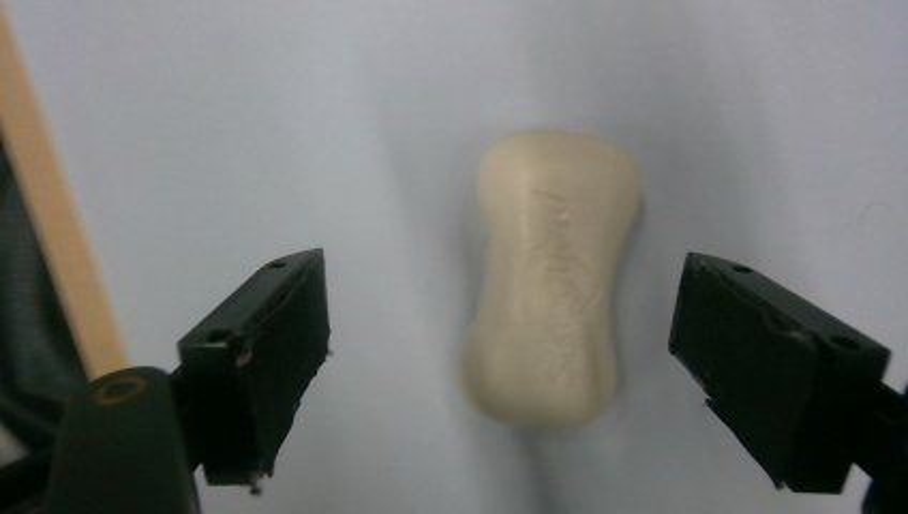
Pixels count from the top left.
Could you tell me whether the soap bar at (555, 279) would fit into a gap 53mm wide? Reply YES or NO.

YES

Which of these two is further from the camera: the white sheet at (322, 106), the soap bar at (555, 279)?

The white sheet

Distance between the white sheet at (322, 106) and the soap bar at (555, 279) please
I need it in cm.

10.3cm

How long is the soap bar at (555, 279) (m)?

0.095m

